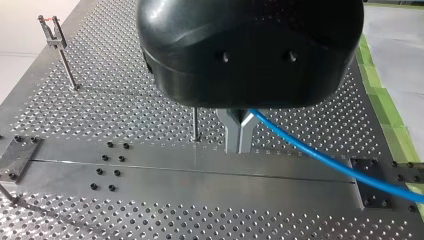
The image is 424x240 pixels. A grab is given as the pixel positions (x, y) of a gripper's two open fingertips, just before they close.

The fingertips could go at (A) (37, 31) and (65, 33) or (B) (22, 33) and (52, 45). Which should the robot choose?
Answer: A

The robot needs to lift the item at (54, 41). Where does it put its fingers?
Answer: [[36, 31], [67, 31]]

